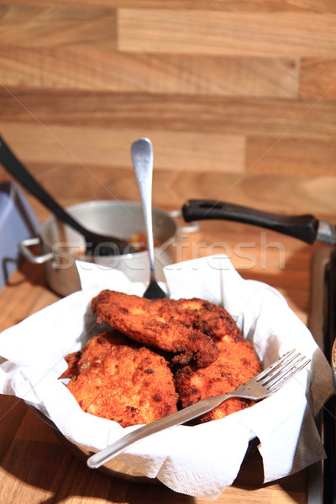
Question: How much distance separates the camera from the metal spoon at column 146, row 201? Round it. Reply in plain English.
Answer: The metal spoon at column 146, row 201 sits about 78 centimeters away.

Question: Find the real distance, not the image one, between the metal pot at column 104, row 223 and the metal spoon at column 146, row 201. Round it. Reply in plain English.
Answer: Best guess: 21 centimeters.

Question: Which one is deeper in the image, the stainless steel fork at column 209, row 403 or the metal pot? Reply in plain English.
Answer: The metal pot is deeper.

